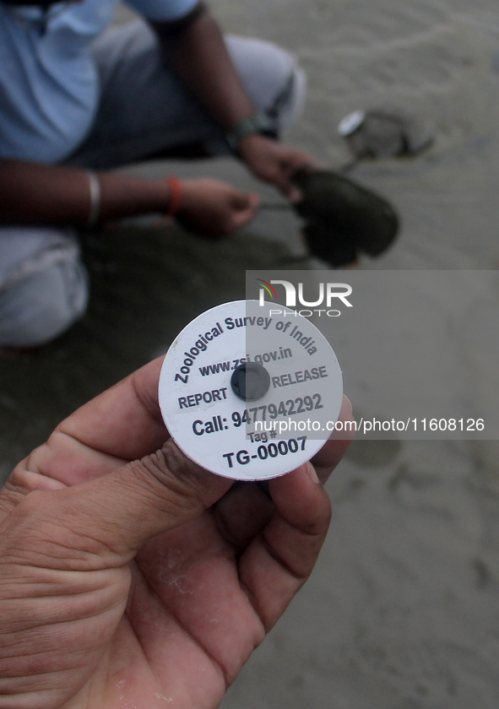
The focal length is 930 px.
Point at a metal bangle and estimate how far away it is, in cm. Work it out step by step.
Position in the image: (94, 198)
Opposite edges: (92, 170), (94, 225)
Span in pixels = sqrt((94 - 92)**2 + (225 - 170)**2) = 55 px
Actual span ~ 6.3 cm
Distance from the camera = focal length * actual span / span in pixels = 930 * 6.3 / 55 = 106.5 cm
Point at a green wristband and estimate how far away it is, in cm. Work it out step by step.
Position in the image: (251, 129)
Opposite edges: (227, 138), (271, 121)
Span in pixels = sqrt((271 - 227)**2 + (138 - 121)**2) = 47 px
Actual span ~ 6.1 cm
Distance from the camera = focal length * actual span / span in pixels = 930 * 6.1 / 47 = 120.7 cm
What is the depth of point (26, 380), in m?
1.098
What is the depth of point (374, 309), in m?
1.123
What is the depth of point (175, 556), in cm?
77.0
